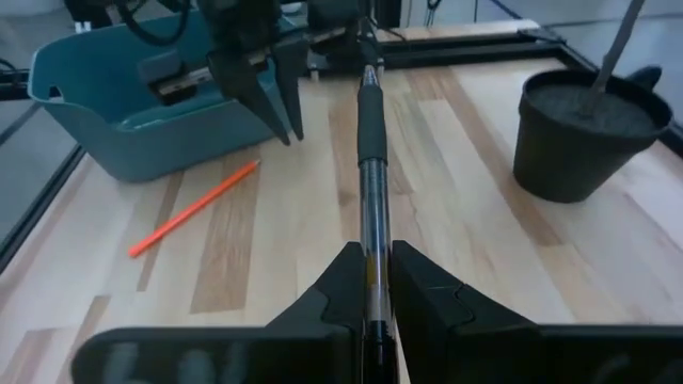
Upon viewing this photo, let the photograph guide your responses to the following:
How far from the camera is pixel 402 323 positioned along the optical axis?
0.09 m

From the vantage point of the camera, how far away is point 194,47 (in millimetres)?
482

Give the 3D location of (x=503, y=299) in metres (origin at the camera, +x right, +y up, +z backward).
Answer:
(0.134, -0.088, -0.286)

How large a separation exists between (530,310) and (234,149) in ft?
1.18

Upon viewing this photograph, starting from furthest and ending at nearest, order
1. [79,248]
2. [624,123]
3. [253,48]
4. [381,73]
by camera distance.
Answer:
[381,73] > [79,248] > [624,123] > [253,48]

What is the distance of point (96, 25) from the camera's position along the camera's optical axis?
19.26 inches

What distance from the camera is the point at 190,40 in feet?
1.56

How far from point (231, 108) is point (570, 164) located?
0.35 m

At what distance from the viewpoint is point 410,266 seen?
8.7 cm

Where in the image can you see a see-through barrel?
[367, 182]

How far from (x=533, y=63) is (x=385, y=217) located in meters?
0.61

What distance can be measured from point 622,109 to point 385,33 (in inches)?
17.59

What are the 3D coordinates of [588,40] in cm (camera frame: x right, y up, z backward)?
(190.8, 118.9, -265.4)

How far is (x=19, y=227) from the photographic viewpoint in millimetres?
360

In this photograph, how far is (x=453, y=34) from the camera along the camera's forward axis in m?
0.64

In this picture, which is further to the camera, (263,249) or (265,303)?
(263,249)

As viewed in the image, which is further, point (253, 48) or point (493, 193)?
point (493, 193)

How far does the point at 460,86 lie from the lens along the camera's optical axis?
53.5 centimetres
